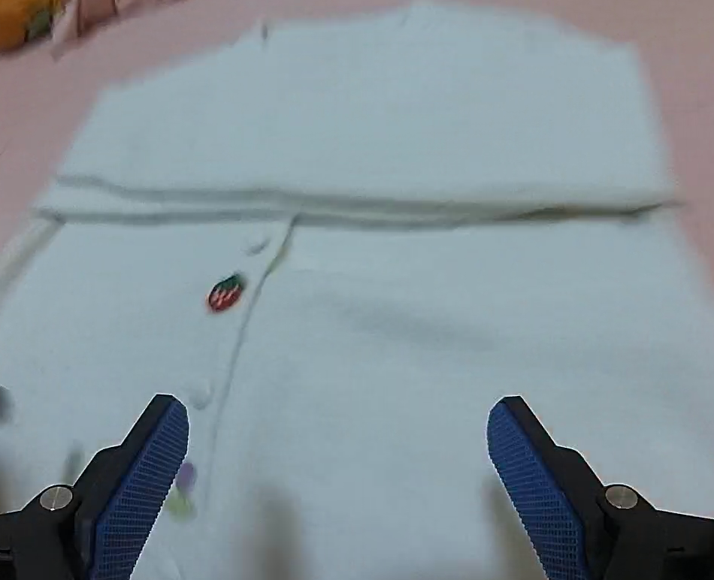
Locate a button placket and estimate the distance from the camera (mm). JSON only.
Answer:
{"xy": [240, 312], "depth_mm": 233}

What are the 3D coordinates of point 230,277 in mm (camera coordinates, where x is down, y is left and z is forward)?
(-7, 70, 249)

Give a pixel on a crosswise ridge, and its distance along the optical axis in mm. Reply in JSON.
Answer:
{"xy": [353, 206], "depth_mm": 262}

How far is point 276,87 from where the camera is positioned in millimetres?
349

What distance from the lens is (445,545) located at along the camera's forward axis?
6.32 inches

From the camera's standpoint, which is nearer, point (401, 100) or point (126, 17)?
point (401, 100)

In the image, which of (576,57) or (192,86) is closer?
(576,57)

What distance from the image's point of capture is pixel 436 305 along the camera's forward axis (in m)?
0.219

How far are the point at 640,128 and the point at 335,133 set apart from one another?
20.8cm

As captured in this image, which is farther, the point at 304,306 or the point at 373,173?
the point at 373,173

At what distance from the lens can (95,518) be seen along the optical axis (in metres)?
0.063

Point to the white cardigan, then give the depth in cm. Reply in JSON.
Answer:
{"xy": [412, 348], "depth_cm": 20.9}

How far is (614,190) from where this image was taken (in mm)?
229

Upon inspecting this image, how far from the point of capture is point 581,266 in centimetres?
21.2

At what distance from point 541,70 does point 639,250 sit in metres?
0.167

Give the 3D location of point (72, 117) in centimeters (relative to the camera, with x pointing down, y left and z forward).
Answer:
(-19.9, 32.7, 43.3)

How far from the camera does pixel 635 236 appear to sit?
0.698 feet

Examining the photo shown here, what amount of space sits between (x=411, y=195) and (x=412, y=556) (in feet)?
0.612

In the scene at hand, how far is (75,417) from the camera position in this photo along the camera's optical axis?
22.0 centimetres

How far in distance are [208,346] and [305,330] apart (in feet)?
0.167
